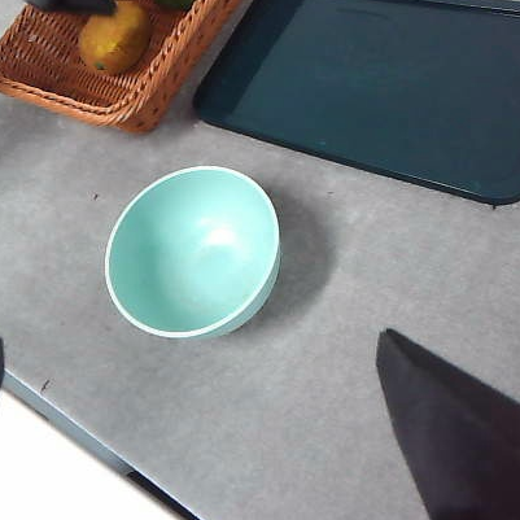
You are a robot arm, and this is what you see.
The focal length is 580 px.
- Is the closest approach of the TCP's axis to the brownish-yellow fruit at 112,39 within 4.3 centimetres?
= No
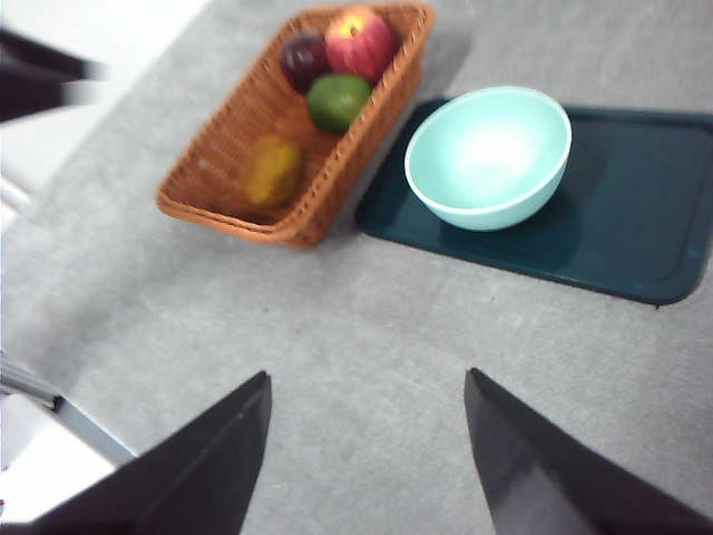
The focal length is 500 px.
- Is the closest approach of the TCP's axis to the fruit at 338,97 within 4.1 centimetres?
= No
